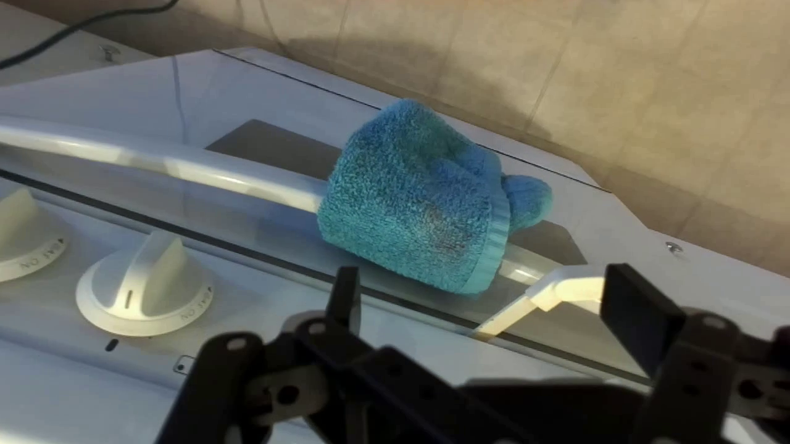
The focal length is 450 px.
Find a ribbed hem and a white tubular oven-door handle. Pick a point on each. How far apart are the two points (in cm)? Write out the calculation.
Ribbed hem: at (497, 240), depth: about 27.3 cm
White tubular oven-door handle: at (247, 179), depth: about 28.4 cm
Difference across the image: about 15.9 cm
Depth difference = 28.4 - 27.3 = 1.1 cm
Straight-line distance = sqrt(difference across the image^2 + depth difference^2) = sqrt(15.9^2 + 1.1^2) = 15.9 cm
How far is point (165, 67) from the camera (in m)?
0.579
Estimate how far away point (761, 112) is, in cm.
94.5
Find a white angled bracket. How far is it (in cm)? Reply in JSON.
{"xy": [565, 285], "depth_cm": 24.6}
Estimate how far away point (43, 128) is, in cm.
28.3
